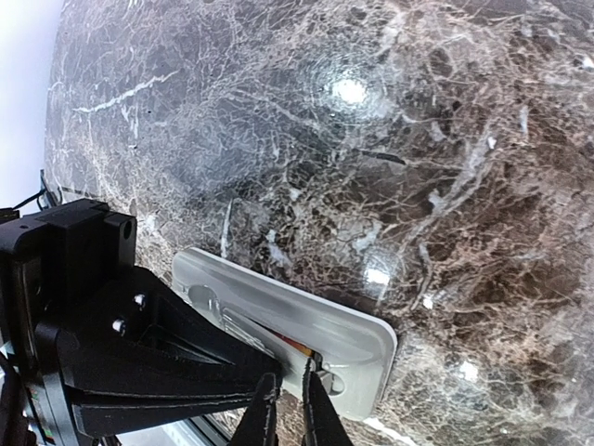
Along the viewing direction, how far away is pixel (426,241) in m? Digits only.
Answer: 0.104
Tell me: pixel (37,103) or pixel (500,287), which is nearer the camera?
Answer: pixel (500,287)
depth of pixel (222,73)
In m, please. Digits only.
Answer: 0.155
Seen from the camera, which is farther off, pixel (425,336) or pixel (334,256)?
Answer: pixel (334,256)
